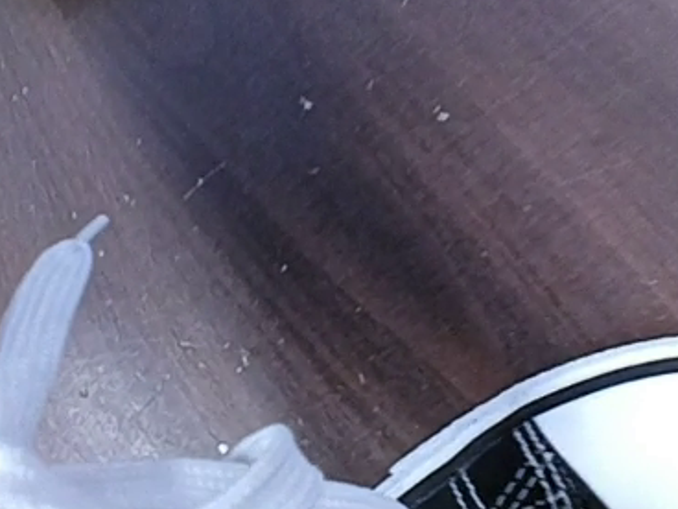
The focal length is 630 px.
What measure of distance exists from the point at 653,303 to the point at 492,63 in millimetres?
97

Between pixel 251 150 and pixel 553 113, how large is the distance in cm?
10.2

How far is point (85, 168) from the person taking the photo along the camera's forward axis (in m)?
0.226

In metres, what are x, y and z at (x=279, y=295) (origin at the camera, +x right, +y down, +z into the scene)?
(-0.018, 0.013, 0.189)

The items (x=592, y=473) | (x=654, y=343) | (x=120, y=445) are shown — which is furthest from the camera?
(x=120, y=445)

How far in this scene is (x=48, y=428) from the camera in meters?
0.190

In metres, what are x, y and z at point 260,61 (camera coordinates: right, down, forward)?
(-0.030, -0.071, 0.225)

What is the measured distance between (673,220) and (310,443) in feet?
0.411

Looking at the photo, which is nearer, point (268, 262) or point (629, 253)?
point (629, 253)

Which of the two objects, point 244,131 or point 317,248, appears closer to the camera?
point 317,248

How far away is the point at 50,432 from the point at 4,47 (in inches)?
7.64

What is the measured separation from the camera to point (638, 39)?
0.637ft

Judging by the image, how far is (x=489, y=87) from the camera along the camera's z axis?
0.199m

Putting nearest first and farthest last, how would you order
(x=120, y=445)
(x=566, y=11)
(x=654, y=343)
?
(x=654, y=343)
(x=120, y=445)
(x=566, y=11)

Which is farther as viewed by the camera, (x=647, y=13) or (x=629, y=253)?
(x=647, y=13)

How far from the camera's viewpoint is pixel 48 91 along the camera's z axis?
0.249 meters

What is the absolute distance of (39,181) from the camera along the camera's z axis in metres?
0.230

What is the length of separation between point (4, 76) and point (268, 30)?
0.136 m

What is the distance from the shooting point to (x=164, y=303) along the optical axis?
0.197 metres

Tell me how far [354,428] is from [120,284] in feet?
0.305

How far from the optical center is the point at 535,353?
6.51 inches

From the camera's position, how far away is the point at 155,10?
251 mm

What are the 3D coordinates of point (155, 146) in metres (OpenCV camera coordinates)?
(-0.068, -0.039, 0.222)
